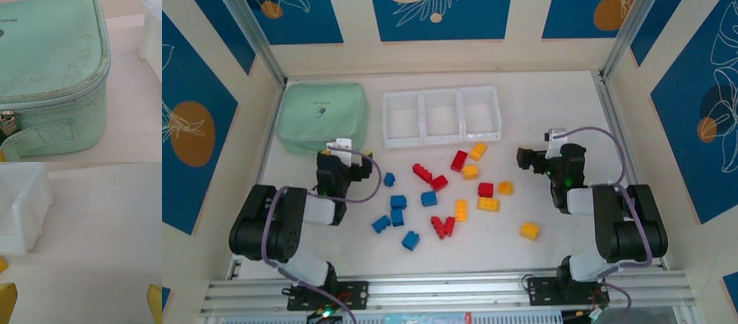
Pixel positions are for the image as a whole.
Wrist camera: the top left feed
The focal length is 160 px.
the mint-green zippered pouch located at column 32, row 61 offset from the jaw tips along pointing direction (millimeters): 59
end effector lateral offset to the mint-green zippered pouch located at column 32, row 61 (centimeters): left 4.1
